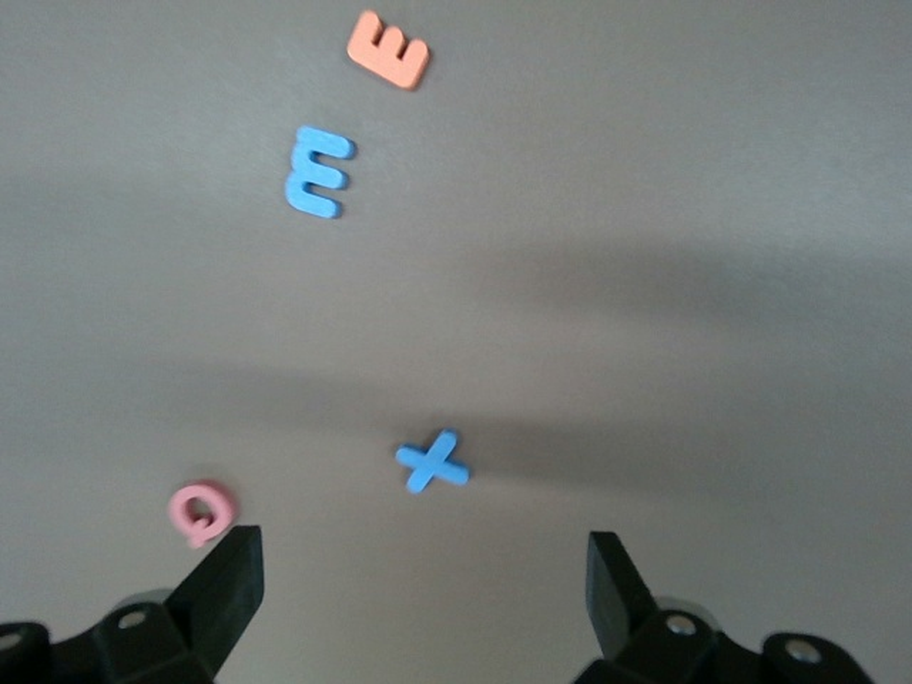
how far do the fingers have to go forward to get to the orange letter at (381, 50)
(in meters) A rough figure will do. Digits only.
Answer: 0.09
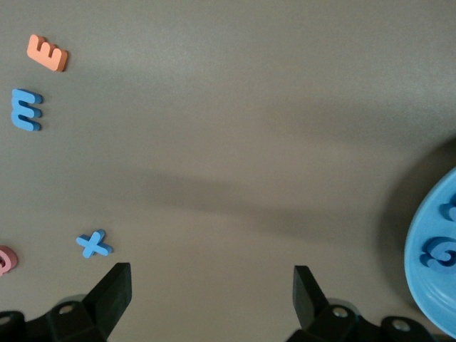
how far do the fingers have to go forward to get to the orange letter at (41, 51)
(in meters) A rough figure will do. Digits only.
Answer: 0.09
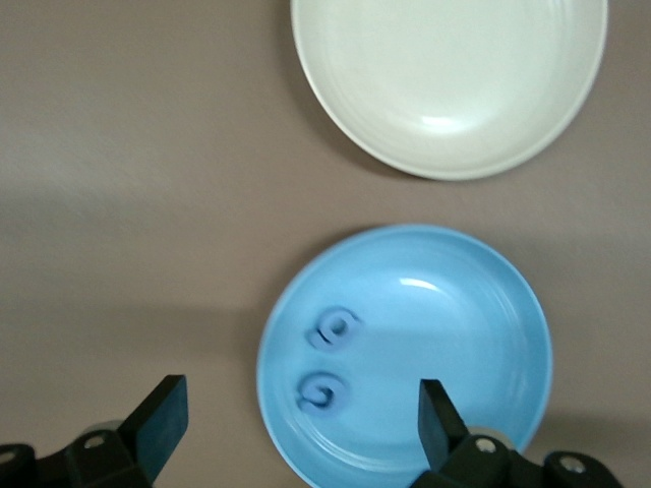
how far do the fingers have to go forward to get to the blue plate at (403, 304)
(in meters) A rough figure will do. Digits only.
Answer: 0.11
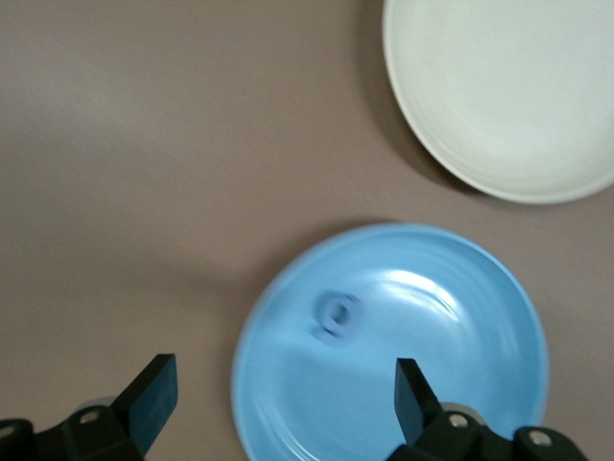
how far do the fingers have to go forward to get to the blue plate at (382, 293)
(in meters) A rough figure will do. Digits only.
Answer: 0.08
